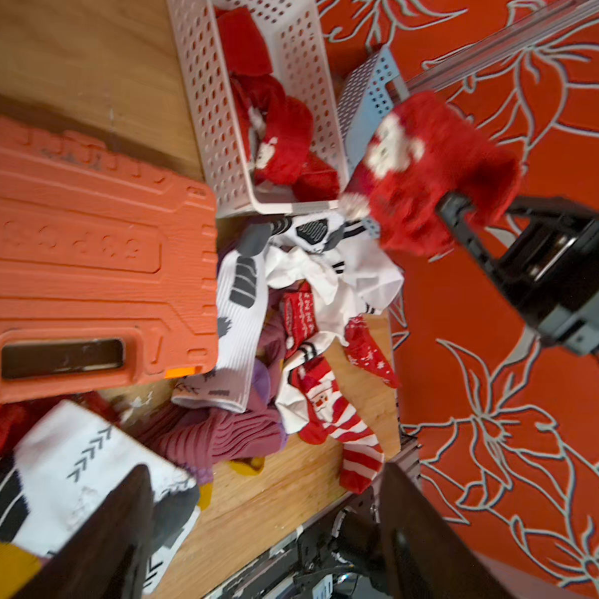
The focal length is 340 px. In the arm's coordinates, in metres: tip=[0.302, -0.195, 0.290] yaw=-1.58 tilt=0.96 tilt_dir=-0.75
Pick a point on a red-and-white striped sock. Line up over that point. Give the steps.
Red-and-white striped sock: at (336, 421)
Going straight down, the gripper lands at: (55, 401)
Error right in the picture ~ 0.366 m
Error up in the picture ~ -0.057 m
Picture right, in the arm's axes = (cos(yaw), sin(yaw)) = (cos(-1.58), sin(-1.58)) = (-0.009, -1.000)
Picture up, in the arm's axes = (-sin(yaw), cos(yaw)) = (1.000, -0.009)
Move = error right * picture right + error up * picture up = 0.366 * (-0.009, -1.000) + (-0.057) * (1.000, -0.009) = (-0.060, -0.365) m
Target = tip + move = (0.302, -0.195) + (-0.060, -0.365) = (0.242, -0.560) m
Length of the move = sqrt((-0.060)**2 + (-0.365)**2) = 0.370 m
Lined up before the move (within 0.02 m)? 0.370 >= 0.02, so no
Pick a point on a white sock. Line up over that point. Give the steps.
White sock: at (219, 388)
Going straight down, the gripper lands at: (55, 401)
Error right in the picture ~ 0.156 m
Error up in the picture ~ 0.000 m
Picture right, in the arm's axes = (cos(yaw), sin(yaw)) = (cos(-1.58), sin(-1.58)) = (-0.009, -1.000)
Picture up, in the arm's axes = (-sin(yaw), cos(yaw)) = (1.000, -0.009)
Move = error right * picture right + error up * picture up = 0.156 * (-0.009, -1.000) + 0.000 * (1.000, -0.009) = (-0.001, -0.156) m
Target = tip + move = (0.302, -0.195) + (-0.001, -0.156) = (0.301, -0.351) m
Length of the move = sqrt((-0.001)**2 + (-0.156)**2) = 0.156 m
Lined up before the move (within 0.02 m)? 0.156 >= 0.02, so no
